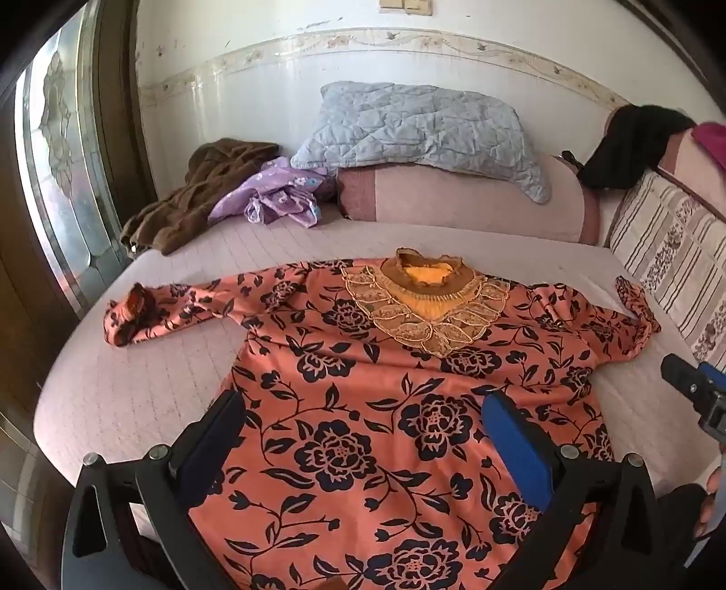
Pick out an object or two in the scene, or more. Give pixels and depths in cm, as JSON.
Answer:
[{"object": "bolster", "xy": [454, 200], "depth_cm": 61.2}, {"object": "purple garment", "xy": [277, 195], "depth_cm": 56.6}, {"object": "pale quilted mattress", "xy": [136, 390], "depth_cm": 26.7}, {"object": "orange floral blouse", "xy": [363, 409], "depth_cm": 26.0}]

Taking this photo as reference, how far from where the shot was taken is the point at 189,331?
0.353 metres

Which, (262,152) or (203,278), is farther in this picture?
(262,152)

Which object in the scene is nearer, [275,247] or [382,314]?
[382,314]

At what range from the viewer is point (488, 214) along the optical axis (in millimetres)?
620

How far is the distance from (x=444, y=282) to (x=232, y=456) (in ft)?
1.227

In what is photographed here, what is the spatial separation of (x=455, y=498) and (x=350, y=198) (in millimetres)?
653

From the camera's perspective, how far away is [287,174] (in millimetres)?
571

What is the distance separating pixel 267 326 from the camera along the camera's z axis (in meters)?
0.328

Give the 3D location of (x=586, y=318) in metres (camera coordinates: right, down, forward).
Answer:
(0.386, 0.015, 0.368)

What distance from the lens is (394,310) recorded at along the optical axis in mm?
387

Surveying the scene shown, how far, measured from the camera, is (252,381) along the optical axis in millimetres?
289

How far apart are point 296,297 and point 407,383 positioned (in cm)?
21.2

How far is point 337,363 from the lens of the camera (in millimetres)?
289

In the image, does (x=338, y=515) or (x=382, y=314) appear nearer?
(x=338, y=515)

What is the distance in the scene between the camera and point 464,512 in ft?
0.586

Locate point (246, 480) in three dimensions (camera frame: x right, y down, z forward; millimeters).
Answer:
(-104, 152, 202)

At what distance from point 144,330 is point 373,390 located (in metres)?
0.349
